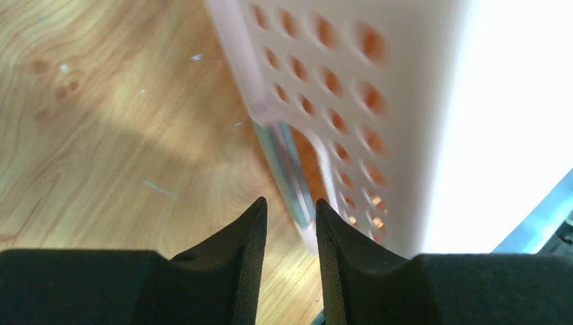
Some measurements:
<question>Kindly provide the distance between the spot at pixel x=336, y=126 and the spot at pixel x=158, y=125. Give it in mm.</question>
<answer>85</answer>
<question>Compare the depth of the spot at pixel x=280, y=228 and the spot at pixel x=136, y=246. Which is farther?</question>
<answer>spot at pixel x=280, y=228</answer>
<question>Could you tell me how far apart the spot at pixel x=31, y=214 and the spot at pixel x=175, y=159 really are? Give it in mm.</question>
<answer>65</answer>
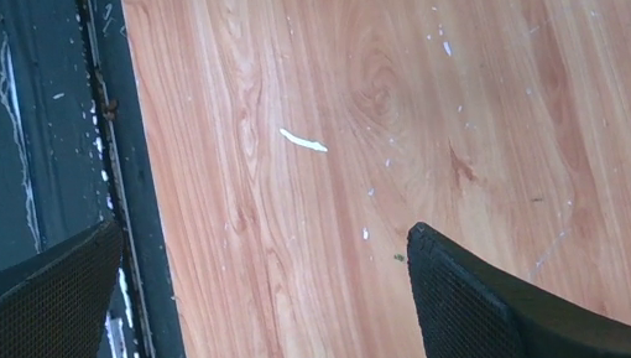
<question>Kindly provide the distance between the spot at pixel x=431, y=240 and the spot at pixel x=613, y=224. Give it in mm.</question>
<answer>229</answer>
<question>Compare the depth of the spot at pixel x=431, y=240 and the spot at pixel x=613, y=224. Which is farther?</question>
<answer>spot at pixel x=613, y=224</answer>
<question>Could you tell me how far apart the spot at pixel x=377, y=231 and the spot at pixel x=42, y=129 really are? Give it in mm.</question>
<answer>256</answer>
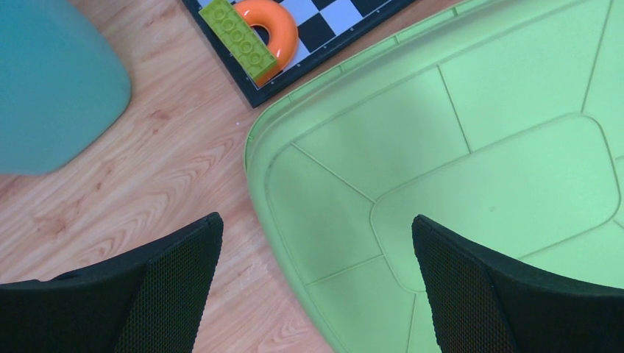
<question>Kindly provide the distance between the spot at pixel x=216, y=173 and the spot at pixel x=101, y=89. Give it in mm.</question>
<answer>149</answer>
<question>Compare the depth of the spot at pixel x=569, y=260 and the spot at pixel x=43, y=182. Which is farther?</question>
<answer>spot at pixel x=43, y=182</answer>
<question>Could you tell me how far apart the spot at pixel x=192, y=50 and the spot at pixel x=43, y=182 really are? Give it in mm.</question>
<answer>247</answer>
